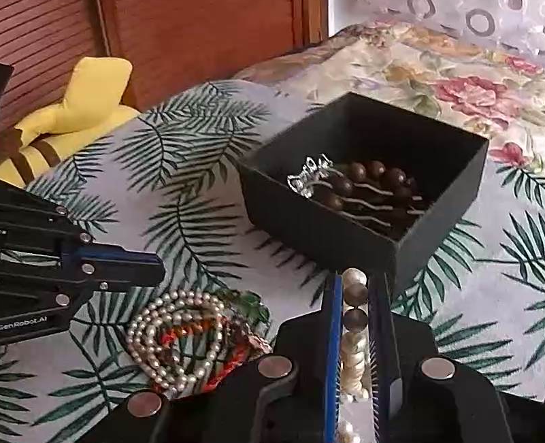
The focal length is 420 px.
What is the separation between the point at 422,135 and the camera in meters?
0.29

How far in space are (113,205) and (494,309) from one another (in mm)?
311

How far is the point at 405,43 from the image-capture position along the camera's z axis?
1245mm

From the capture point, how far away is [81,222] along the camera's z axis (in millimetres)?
344

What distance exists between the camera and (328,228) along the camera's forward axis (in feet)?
0.80

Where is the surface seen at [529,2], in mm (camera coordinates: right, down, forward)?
(1160, -1018, 1478)

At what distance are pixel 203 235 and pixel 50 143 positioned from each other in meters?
0.49

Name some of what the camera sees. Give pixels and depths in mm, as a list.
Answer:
- floral bedspread (525, 100): 976 mm
- yellow plush toy (65, 125): 641 mm

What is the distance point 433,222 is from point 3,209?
0.25 m

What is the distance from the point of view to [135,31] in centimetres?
91.3

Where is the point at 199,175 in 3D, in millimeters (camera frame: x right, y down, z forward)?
(-66, -40, 373)

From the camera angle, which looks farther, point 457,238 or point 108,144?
point 108,144

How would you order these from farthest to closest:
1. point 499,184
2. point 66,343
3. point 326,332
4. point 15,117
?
point 15,117, point 499,184, point 66,343, point 326,332

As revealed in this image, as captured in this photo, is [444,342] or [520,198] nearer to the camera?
[444,342]

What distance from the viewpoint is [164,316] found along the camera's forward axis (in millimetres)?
258

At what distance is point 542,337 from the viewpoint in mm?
204

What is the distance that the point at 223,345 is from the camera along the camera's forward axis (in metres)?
0.24

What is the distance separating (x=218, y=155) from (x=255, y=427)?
0.34m
